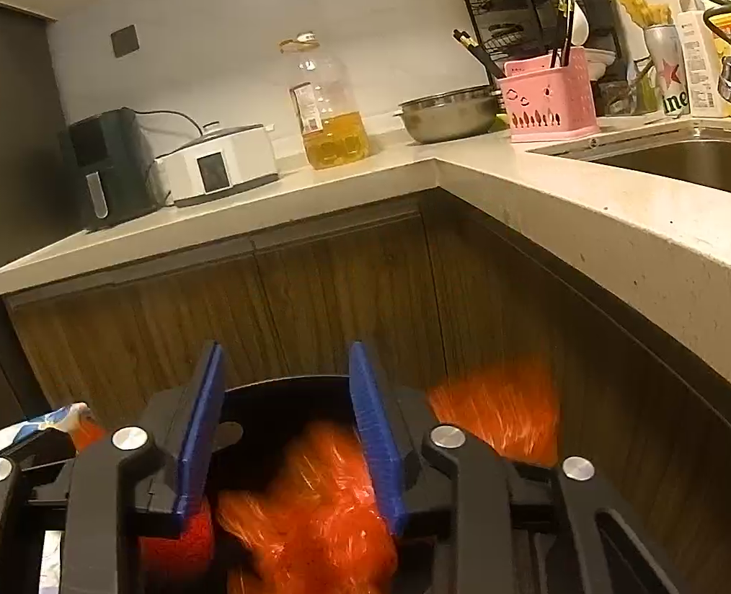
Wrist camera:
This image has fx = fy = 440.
Find the distance between point 182,16 and the camera. [centimetres]
Maybe 106 cm.
Which is the more distant of point 305,63 and point 127,256?
Looks like point 305,63.
How far off is point 537,3 from whoever took this picture? [centimetres]
Depth: 89 cm.
How far away does point 422,107 sit from the point where this was shot? [centimetres]
Point 422,107 sits about 101 cm away.
Roughly how far is point 305,63 from point 182,16 in the actual scene? [centimetres]
Around 49 cm, point to point.
From where this photo was taken, how far away is point 603,350? [centimetres]
It's 32 cm away.
Estimate how far point 537,3 lies from point 127,256 in the physical scene. [centimetres]
It's about 112 cm.
